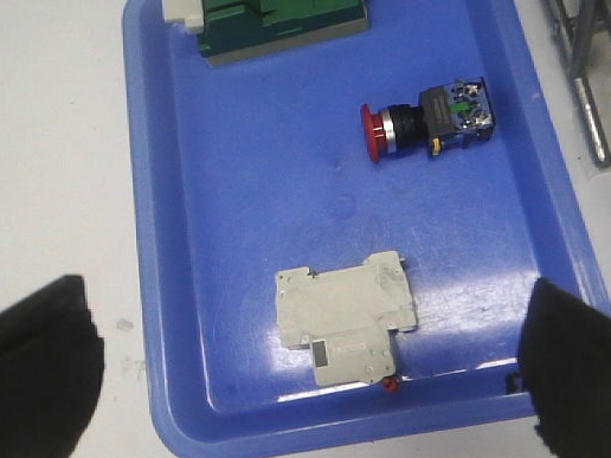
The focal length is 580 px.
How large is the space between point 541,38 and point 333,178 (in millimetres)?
161

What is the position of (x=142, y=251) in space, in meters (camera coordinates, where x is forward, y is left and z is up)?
(0.365, 0.101, -0.014)

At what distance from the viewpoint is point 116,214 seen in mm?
410

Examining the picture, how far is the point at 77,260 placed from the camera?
410 millimetres

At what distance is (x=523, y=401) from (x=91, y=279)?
0.28 metres

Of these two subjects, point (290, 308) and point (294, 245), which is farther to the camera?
point (294, 245)

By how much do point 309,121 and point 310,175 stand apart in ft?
0.13

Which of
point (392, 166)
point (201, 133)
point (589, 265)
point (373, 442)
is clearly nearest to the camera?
point (589, 265)

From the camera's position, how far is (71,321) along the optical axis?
3.50 inches

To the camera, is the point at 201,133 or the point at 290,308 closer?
the point at 290,308

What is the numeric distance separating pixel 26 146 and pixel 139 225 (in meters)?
0.14

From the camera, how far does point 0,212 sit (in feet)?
1.42

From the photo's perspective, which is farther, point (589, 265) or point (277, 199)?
point (277, 199)

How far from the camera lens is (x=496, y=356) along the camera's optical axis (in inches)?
13.09

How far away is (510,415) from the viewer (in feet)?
0.99

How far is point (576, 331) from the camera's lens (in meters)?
0.08

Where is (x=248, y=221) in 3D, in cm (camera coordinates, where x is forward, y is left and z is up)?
(38.2, 3.8, 0.5)

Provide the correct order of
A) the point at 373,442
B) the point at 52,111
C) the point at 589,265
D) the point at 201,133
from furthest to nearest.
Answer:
the point at 52,111, the point at 201,133, the point at 373,442, the point at 589,265

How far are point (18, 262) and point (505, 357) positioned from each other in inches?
13.05

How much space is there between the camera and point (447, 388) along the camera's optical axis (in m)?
0.33

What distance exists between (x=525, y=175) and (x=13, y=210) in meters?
0.35

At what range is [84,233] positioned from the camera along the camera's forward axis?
0.41 metres

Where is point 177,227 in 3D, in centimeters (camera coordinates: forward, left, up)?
(38.2, 8.4, 0.1)
